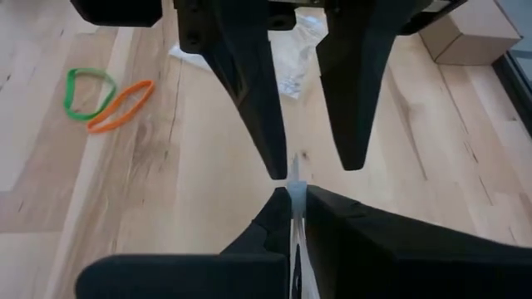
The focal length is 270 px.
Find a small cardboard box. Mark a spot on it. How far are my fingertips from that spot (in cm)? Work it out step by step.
Where the fingertips would meet: pixel (293, 196), depth ≈ 10.9 cm
Small cardboard box: pixel (468, 38), depth ≈ 36.0 cm
Forward = object depth - fingertip depth = 36.0 - 10.9 = 25.1 cm
Right of the fingertips ≈ 26.1 cm
Down from the fingertips ≈ -17.0 cm
Straight-line distance = √(forward² + right² + down²) = √(25.1² + 26.1² + (-17.0)²) = 40.0 cm
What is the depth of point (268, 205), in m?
0.087
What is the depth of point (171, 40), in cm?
33.0
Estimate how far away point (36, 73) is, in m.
0.281
